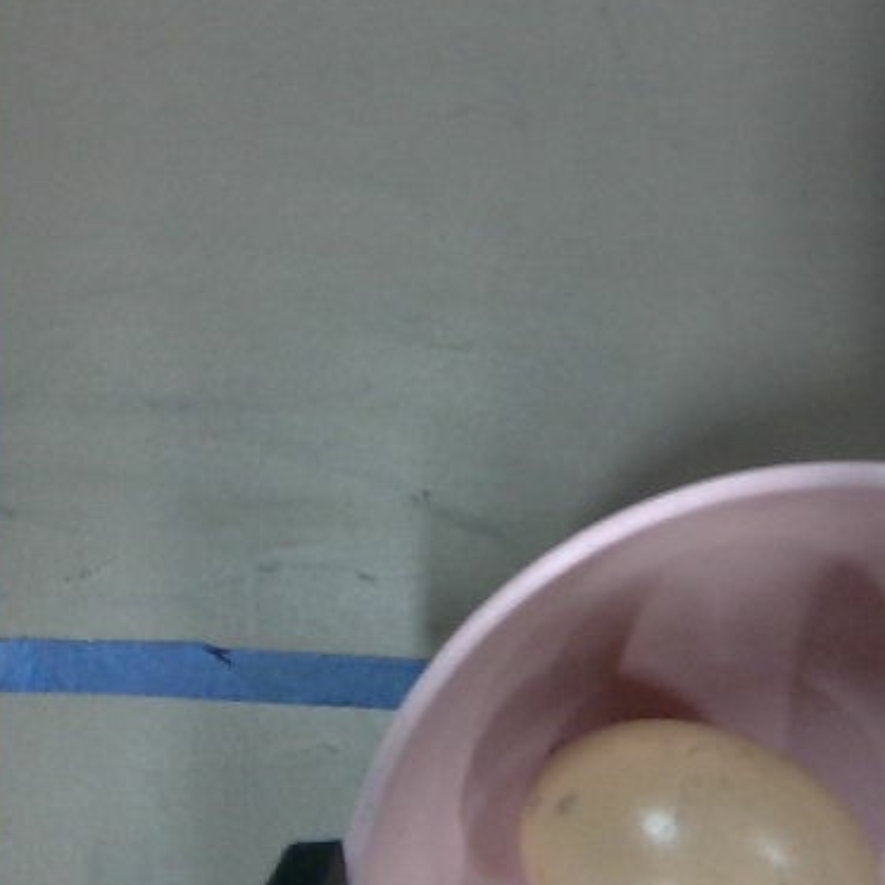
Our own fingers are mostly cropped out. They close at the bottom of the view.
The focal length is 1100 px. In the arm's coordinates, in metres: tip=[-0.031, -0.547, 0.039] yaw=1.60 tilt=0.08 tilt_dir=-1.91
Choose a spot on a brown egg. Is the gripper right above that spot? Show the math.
Brown egg: at (691, 857)
Spot straight below the gripper: (674, 840)
Offset right in the picture ≈ 0.002 m
Offset up in the picture ≈ -0.002 m
Picture right, in the arm's axes = (cos(yaw), sin(yaw)) = (cos(1.60), sin(1.60)) = (-0.029, 1.000)
Picture up, in the arm's axes = (-sin(yaw), cos(yaw)) = (-1.000, -0.029)
Move = offset right · picture right + offset up · picture up = 0.002 · (-0.029, 1.000) + (-0.002) · (-1.000, -0.029) = (0.002, 0.002) m
New position = tip + move = (-0.031, -0.547) + (0.002, 0.002) = (-0.029, -0.545) m
Length of the move = √(0.002² + 0.002²) = 0.003 m
Lined up (within 0.02 m)? 0.003 < 0.02, so yes
